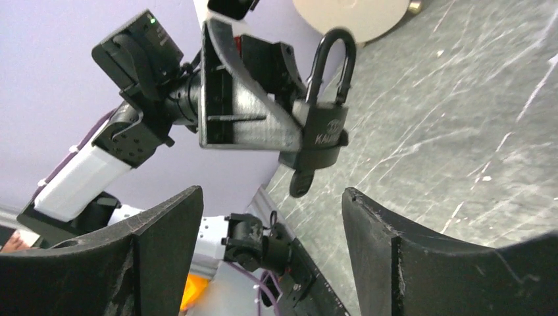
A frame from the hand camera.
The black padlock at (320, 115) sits 0.20m from the camera.
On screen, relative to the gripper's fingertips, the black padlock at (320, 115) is higher.
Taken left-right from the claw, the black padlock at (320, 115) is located 0.03m to the right.
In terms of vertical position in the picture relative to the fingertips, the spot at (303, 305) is further down.
